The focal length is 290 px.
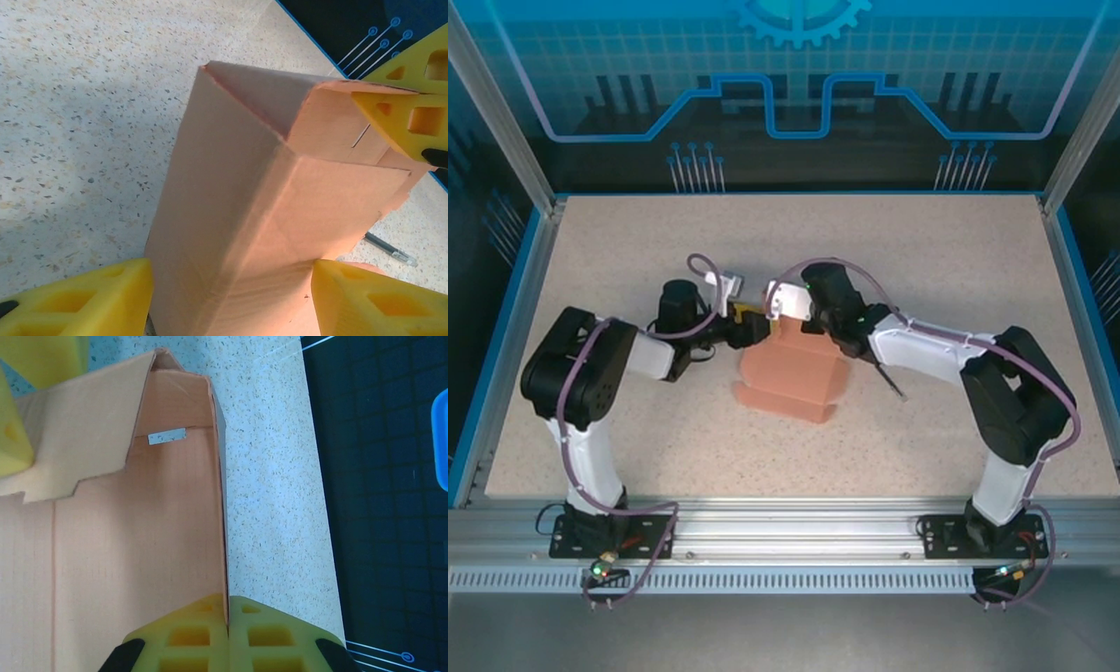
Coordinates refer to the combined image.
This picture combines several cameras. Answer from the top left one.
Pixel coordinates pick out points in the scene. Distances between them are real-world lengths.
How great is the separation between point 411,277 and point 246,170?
1.045 ft

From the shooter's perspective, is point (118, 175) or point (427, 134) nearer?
point (427, 134)

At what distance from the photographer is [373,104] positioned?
111 mm

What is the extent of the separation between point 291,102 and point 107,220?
12.3cm

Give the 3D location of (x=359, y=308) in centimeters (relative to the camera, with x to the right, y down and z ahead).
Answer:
(2.9, 3.0, 6.1)

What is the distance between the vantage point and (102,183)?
158 mm

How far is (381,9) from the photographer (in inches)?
23.19

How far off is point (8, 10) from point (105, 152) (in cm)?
12.0

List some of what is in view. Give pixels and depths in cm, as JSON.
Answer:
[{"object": "stick", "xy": [388, 247], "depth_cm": 29.4}, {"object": "box", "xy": [241, 214], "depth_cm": 6.9}]

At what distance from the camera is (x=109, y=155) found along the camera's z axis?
171 mm

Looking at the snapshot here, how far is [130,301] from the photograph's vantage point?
76mm

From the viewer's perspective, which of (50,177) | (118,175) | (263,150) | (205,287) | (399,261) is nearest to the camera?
(263,150)

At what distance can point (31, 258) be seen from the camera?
12.1 centimetres

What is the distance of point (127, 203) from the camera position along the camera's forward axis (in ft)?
0.527

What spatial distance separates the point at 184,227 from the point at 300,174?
0.046m

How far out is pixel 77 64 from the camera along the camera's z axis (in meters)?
0.196

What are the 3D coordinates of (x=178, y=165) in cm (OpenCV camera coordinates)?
(-1.5, -0.1, 9.5)

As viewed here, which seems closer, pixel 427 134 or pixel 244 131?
pixel 244 131
